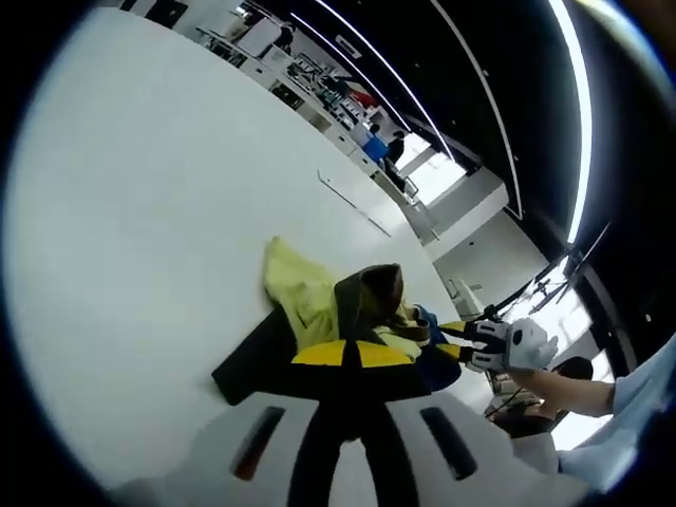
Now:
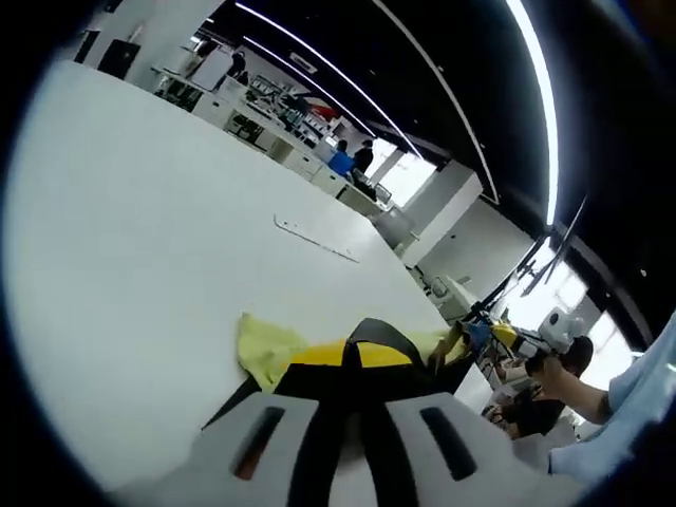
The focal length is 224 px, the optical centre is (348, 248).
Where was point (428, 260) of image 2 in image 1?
[444, 261]
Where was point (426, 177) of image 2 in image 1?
[454, 180]
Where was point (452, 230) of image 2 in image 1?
[472, 237]
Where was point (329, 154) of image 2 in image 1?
[364, 138]
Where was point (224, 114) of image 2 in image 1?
[266, 82]
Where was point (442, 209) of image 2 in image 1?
[465, 213]
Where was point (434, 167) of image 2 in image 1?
[464, 171]
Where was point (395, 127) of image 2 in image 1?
[431, 124]
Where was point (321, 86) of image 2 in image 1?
[363, 72]
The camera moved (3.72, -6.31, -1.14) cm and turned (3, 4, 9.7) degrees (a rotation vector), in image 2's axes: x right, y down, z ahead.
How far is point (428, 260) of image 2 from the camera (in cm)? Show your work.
Same point in image 1: (444, 261)
Lens distortion: too large to triangulate
Estimated depth ~ 525.2 cm
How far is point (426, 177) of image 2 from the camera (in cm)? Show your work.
Same point in image 1: (454, 180)
Lens distortion: too large to triangulate
Estimated depth ~ 540.4 cm
